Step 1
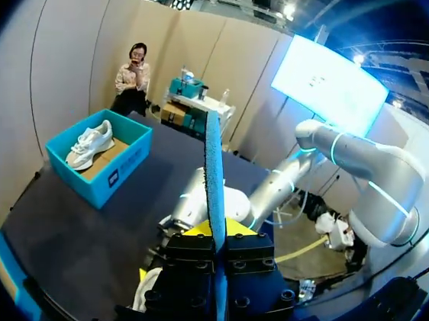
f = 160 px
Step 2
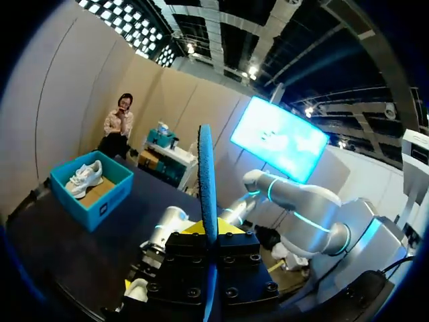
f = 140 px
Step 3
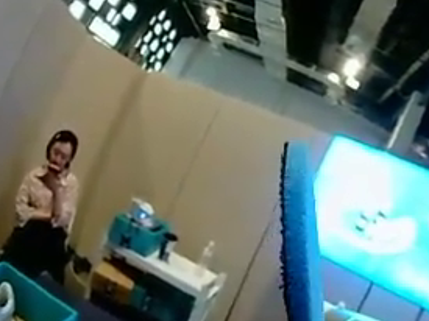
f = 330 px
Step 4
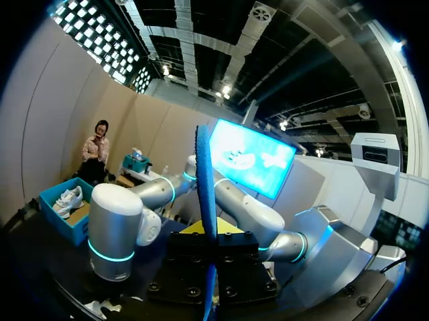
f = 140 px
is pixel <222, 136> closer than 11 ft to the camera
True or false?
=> True
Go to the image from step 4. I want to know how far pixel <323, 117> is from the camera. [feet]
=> 14.7
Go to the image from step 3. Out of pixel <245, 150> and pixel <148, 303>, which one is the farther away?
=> pixel <245, 150>
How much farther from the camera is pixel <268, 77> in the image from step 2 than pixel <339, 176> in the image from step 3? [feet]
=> 10.0
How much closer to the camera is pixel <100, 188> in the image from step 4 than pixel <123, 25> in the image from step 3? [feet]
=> 20.9
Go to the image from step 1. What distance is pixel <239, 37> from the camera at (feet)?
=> 5.4
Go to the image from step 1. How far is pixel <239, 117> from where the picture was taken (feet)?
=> 7.0
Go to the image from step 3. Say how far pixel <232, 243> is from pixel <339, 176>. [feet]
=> 3.3
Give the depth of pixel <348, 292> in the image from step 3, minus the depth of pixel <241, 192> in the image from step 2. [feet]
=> -1.2
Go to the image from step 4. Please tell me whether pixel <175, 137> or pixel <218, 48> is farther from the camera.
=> pixel <218, 48>
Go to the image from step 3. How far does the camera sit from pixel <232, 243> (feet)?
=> 7.7
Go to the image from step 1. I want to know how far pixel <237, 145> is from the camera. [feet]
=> 7.6
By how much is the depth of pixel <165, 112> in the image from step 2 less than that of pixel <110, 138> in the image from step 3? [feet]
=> 1.9
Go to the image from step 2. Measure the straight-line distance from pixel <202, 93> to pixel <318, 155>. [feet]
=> 6.4
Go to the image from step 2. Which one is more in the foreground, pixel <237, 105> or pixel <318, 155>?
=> pixel <318, 155>
